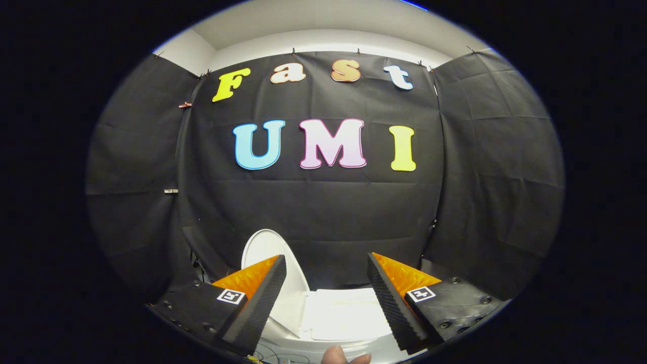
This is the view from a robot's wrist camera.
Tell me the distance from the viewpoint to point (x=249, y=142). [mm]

Depth: 867 millimetres.

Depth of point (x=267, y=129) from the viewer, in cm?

86.8 centimetres, roughly.

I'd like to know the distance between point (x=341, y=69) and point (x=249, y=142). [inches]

Close to 33.6 inches.

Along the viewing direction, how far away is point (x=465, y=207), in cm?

It's about 69.9 centimetres away.

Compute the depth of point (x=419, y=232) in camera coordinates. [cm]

Point (x=419, y=232) sits about 95.0 centimetres away.

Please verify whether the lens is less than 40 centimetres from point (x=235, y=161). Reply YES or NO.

NO.

